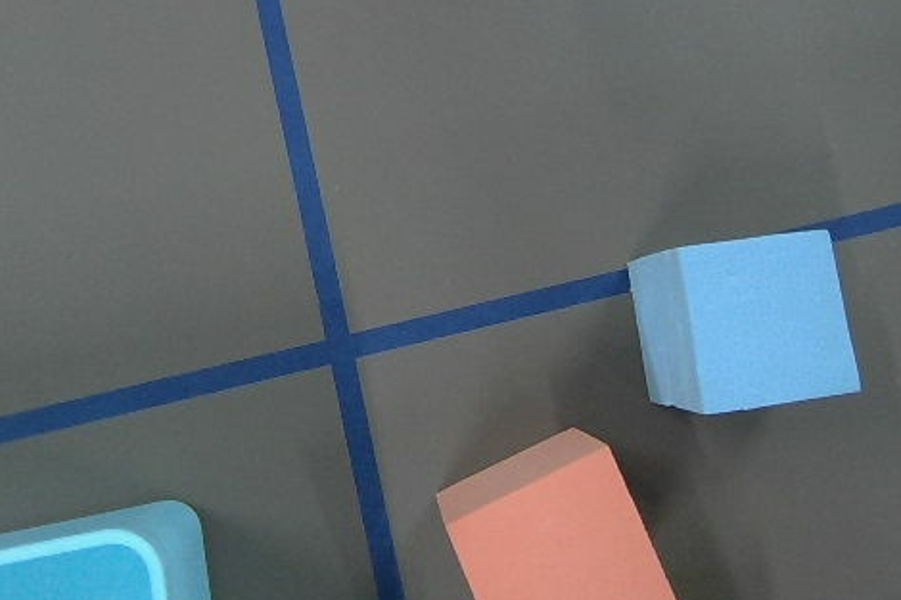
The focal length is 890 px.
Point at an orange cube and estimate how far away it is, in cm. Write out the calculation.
Position in the image: (549, 539)
Edge pixels: (472, 589), (639, 516)
Apparent size = sqrt((639 - 472)**2 + (589 - 516)**2) = 182 px
True size ~ 6.2 cm
Depth = focal length * true size / apparent size = 890 * 6.2 / 182 = 30.3 cm
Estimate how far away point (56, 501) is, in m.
0.342
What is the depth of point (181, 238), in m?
0.363
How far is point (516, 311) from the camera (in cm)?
37.2
